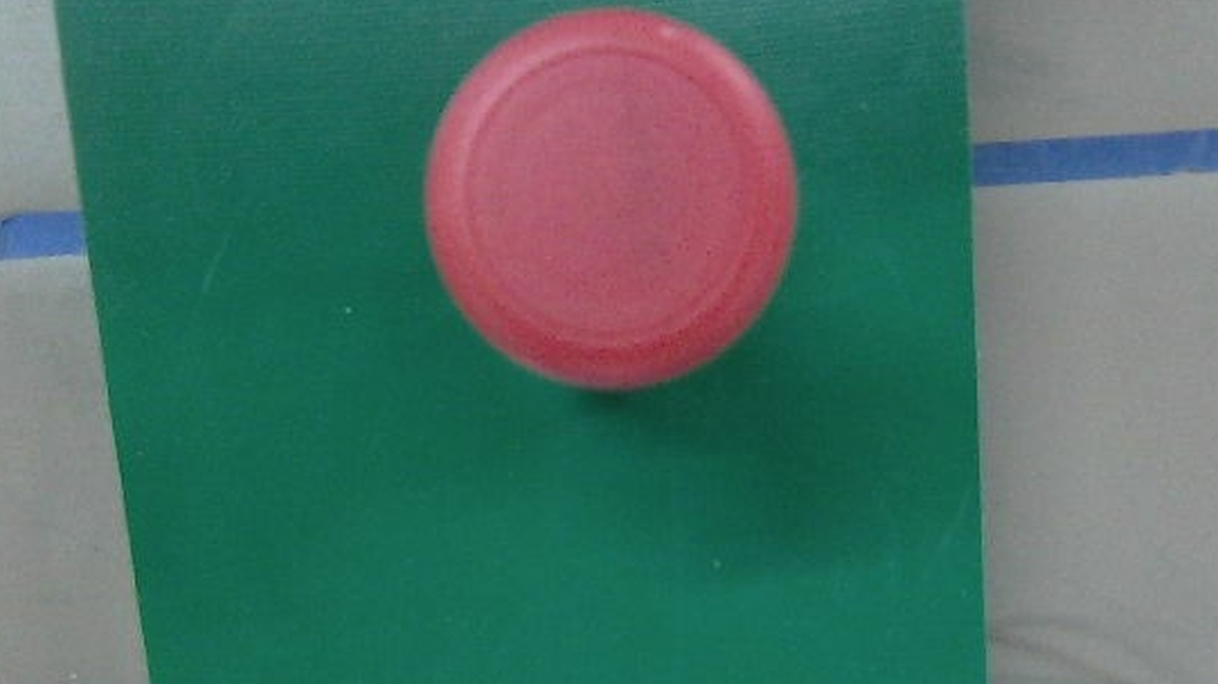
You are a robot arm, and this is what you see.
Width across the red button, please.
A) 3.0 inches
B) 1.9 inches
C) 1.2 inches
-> B
